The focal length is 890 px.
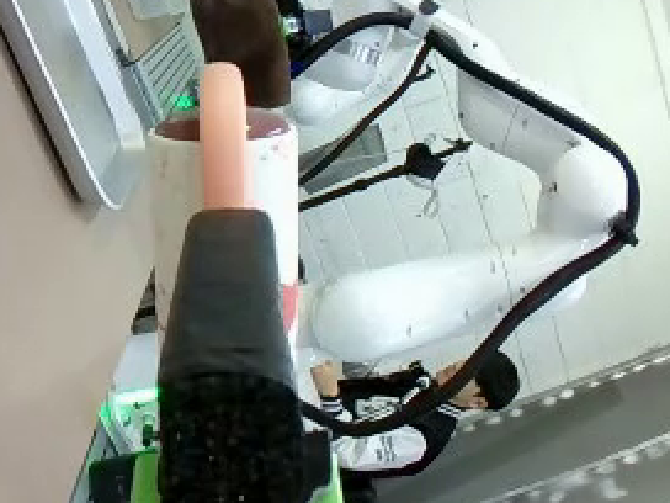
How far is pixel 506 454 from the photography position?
4.158 metres

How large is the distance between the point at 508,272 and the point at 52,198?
57.2 cm

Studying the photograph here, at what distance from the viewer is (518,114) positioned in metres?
1.139

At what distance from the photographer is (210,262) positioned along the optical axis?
0.152 m

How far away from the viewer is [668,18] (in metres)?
3.601

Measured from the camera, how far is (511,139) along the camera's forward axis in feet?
3.792

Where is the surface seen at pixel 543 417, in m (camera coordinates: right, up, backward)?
(1.045, -0.815, -4.322)

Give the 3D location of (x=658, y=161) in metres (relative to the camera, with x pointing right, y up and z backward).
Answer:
(1.517, 0.397, -3.977)

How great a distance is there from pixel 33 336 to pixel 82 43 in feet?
1.639

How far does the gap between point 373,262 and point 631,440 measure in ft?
4.796

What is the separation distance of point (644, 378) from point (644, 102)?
1380 mm

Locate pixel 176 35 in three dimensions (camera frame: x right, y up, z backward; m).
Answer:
(-0.486, 0.675, -2.710)

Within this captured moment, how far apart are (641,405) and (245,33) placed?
3705mm

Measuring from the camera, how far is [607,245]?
108.6cm

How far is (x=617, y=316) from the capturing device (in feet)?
14.047

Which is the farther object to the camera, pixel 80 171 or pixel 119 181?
pixel 119 181

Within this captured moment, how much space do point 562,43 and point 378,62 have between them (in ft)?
9.079

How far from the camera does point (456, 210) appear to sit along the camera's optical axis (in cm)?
400.0

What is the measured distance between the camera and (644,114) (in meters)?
3.893
